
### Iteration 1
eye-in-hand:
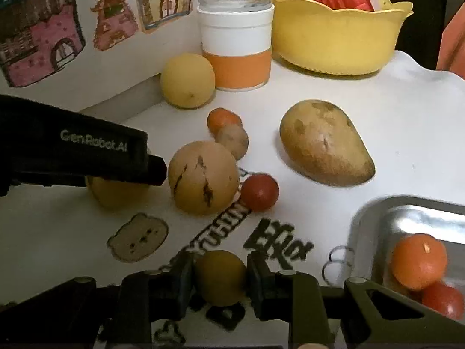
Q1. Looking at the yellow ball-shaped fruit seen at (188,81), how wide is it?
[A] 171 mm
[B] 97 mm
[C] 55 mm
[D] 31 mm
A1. [C] 55 mm

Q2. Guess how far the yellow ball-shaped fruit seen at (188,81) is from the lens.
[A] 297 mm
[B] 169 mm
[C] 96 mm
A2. [A] 297 mm


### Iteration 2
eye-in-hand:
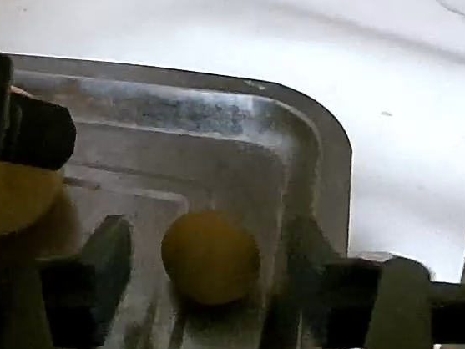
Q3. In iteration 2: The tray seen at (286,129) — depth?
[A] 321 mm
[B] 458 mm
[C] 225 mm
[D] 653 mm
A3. [C] 225 mm

